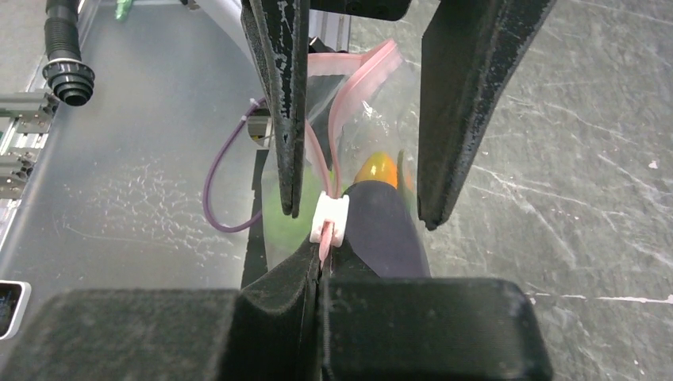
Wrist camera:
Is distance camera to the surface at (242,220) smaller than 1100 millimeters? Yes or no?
Yes
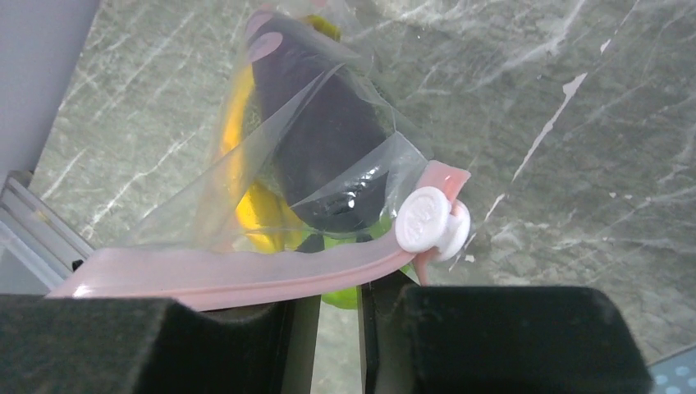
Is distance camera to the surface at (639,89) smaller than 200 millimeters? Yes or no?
No
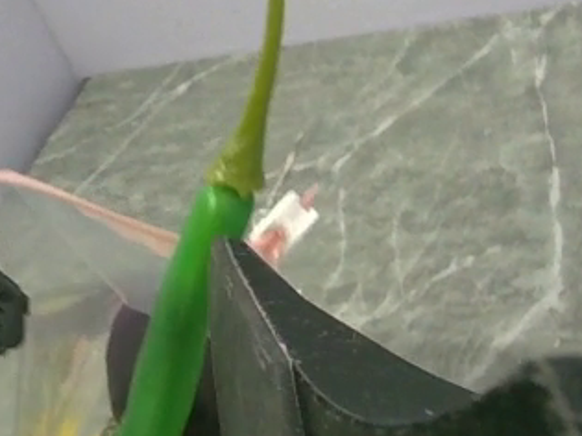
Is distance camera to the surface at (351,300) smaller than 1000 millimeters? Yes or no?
Yes
